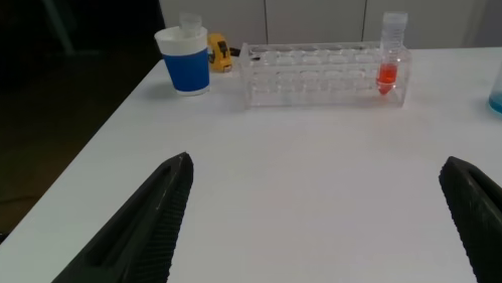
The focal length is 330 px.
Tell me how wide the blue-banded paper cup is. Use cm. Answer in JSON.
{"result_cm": 6.3}
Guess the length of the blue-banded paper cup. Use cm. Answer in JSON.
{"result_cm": 9.8}
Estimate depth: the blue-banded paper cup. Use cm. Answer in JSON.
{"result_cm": 47.6}
